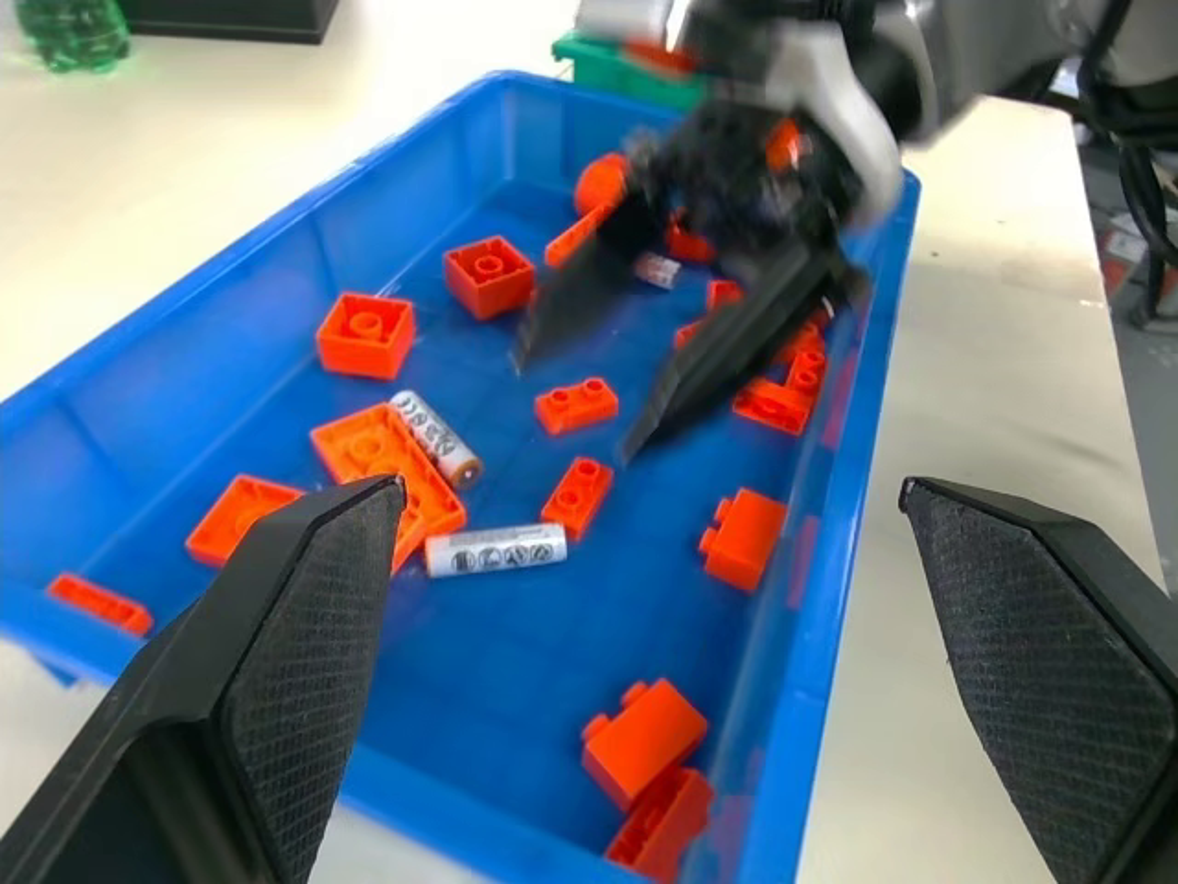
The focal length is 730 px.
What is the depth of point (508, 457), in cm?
27.1
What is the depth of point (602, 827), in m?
0.188
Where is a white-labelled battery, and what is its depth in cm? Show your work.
Position in the image: (529, 544)
Edge pixels: (425, 558), (565, 541)
Apparent size = sqrt((565 - 425)^2 + (558 - 541)^2) = 141 px
Real size: about 4.4 cm
Depth = focal length * real size / apparent size = 730 * 4.4 / 141 = 22.8 cm
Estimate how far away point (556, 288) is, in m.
0.233
